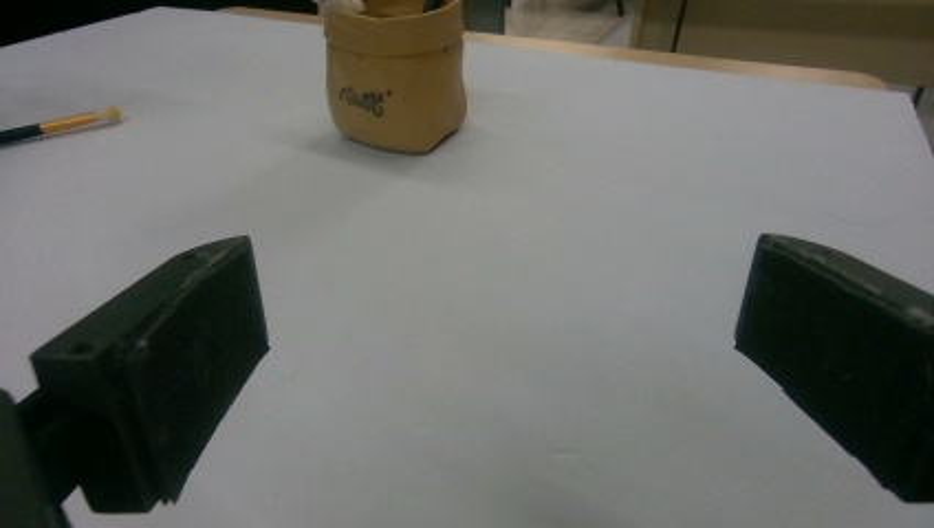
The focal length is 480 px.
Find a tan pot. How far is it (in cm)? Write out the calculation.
Position in the image: (397, 97)
Edges: (326, 79), (461, 74)
Size in the image = √((461 - 326)² + (79 - 74)²) = 135 px
True size ≈ 7.9 cm
Distance from the camera = focal length × true size / size in the image = 480 × 7.9 / 135 = 28.1 cm
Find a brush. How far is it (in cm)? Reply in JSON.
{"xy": [60, 126], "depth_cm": 33.5}
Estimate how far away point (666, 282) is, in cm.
19.3
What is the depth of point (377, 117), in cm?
27.4
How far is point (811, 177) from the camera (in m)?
0.247
